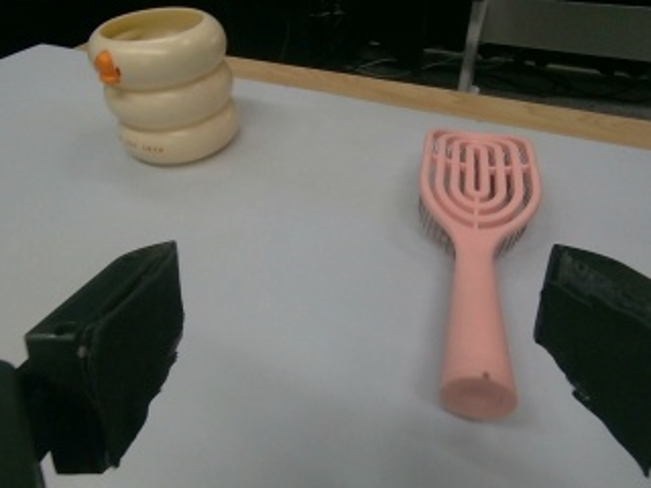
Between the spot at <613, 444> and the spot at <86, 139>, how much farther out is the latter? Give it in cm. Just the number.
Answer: 21.1
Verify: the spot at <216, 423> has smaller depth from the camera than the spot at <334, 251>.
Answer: Yep
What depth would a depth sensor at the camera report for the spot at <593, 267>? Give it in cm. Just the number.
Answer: 7.9
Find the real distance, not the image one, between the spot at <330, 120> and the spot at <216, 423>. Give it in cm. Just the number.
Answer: 29.3
